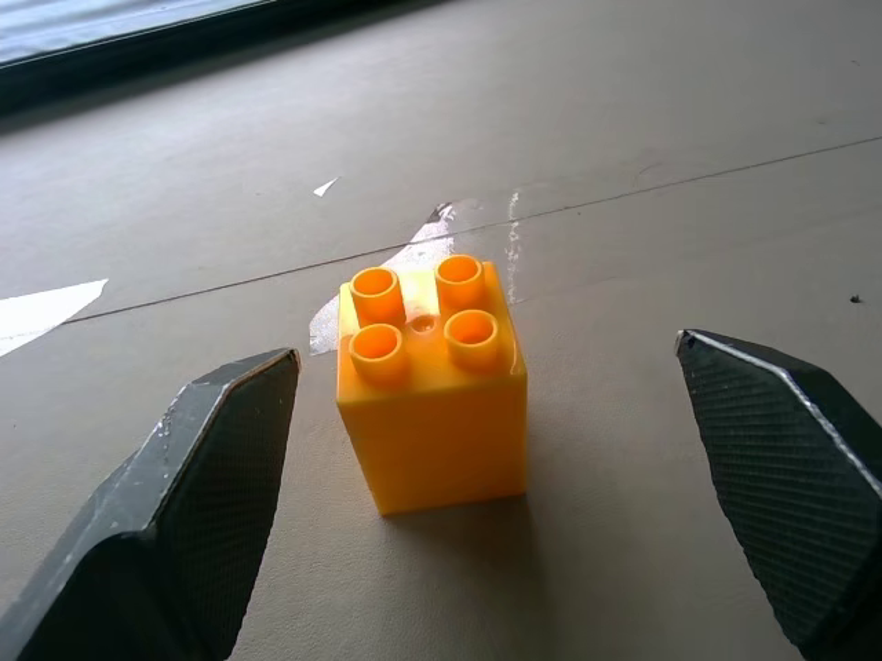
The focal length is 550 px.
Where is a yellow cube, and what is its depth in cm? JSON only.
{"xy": [430, 361], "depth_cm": 9.4}
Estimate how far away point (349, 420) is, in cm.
9.3
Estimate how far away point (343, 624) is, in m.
0.096
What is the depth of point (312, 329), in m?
0.157
